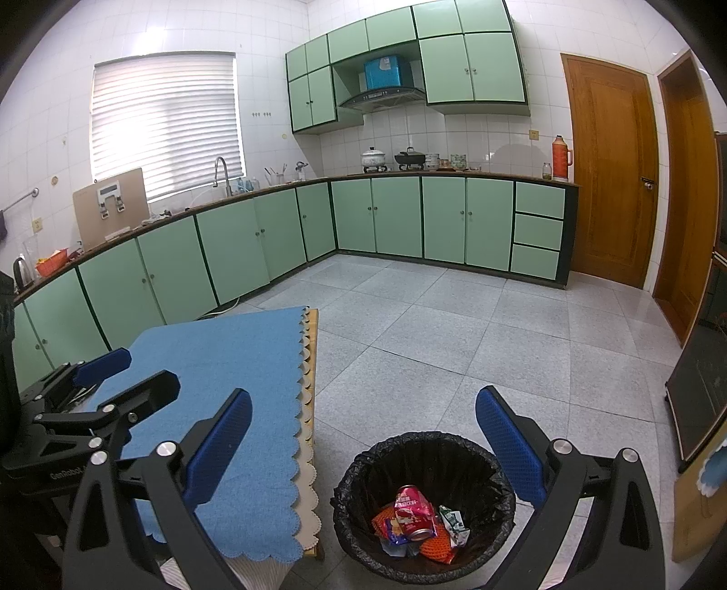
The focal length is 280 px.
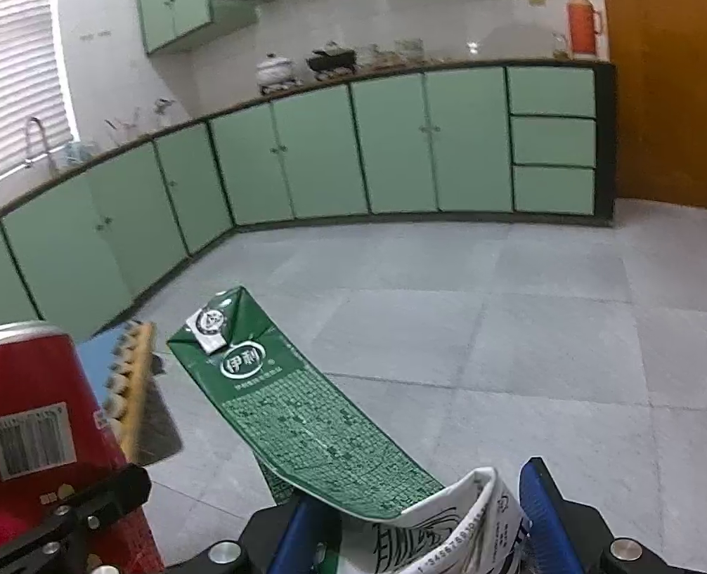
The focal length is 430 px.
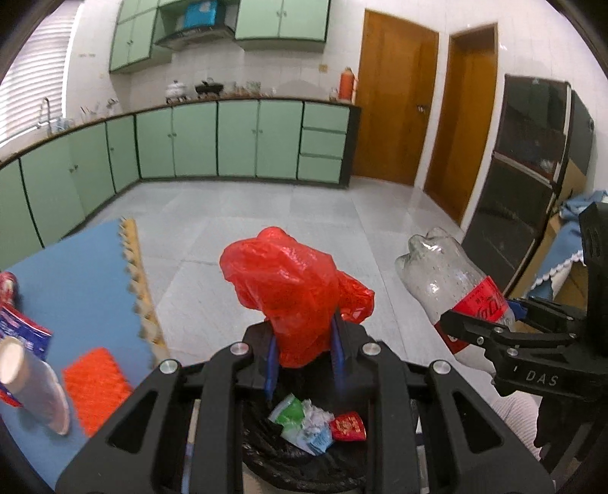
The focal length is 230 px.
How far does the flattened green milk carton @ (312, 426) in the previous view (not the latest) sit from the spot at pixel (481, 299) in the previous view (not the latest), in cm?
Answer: 133 centimetres or so.
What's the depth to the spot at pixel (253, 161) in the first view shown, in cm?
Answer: That's 227 centimetres.
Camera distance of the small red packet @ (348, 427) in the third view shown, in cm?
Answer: Looks like 43 centimetres.
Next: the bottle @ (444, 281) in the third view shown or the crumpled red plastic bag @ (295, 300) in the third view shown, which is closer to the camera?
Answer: Closer: the crumpled red plastic bag
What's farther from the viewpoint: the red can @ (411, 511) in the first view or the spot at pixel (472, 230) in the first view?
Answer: I'd go with the spot at pixel (472, 230) in the first view.
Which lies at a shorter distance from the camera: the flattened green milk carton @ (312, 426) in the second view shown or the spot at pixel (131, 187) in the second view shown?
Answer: That's the flattened green milk carton @ (312, 426) in the second view shown.
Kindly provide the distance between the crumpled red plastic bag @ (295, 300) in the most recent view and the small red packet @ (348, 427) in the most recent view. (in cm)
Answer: Roughly 55 centimetres.
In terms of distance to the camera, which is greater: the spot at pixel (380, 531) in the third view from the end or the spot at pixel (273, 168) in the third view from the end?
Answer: The spot at pixel (273, 168) in the third view from the end is the more distant one.
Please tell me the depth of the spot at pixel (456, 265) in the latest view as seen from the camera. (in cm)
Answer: The spot at pixel (456, 265) in the latest view sits about 14 centimetres away.
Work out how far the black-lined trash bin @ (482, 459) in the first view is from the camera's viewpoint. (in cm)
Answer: I'd say 48 centimetres.
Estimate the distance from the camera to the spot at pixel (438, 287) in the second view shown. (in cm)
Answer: It's roughly 151 centimetres from the lens.
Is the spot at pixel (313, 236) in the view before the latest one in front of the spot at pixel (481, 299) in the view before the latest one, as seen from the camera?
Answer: No
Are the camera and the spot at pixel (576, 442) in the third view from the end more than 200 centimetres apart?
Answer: No
